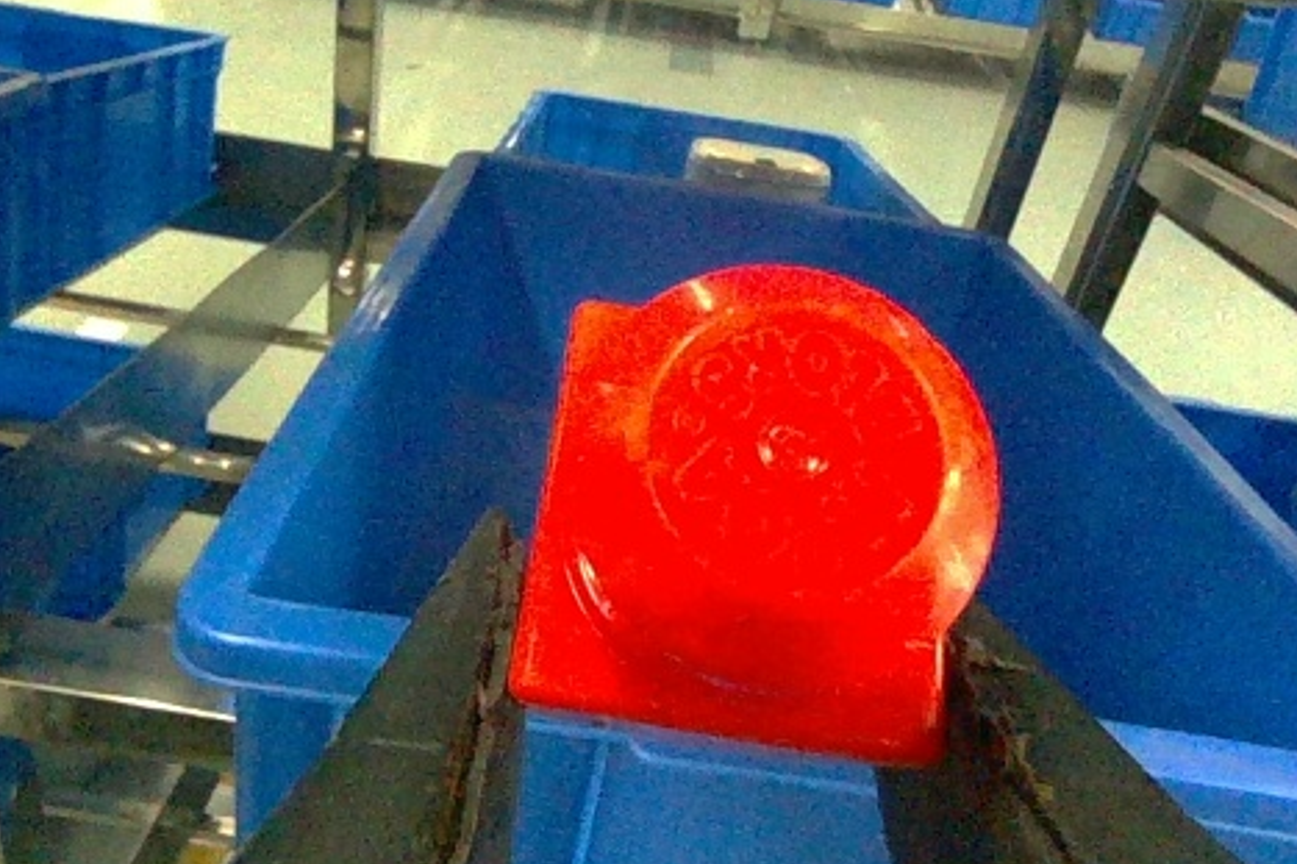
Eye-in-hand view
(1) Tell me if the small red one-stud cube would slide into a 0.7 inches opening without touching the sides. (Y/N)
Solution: N
